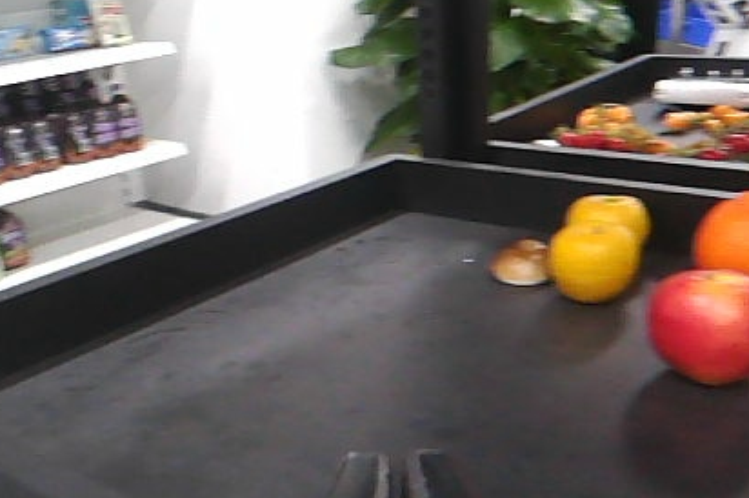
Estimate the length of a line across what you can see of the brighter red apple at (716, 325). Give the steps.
Real size ~ 8.9 cm
Edges: (716, 269), (716, 384)
Size in pixels = 384 - 269 = 115 px
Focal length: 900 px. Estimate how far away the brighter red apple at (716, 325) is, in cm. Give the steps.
Depth = focal length * real size / size in pixels = 900 * 8.9 / 115 = 69.7 cm
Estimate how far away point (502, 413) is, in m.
0.692
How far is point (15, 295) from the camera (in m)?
0.783
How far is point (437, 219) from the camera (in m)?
1.149
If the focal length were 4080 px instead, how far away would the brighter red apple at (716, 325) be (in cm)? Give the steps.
Depth = focal length * real size / size in pixels = 4080 * 8.9 / 115 = 315.8 cm
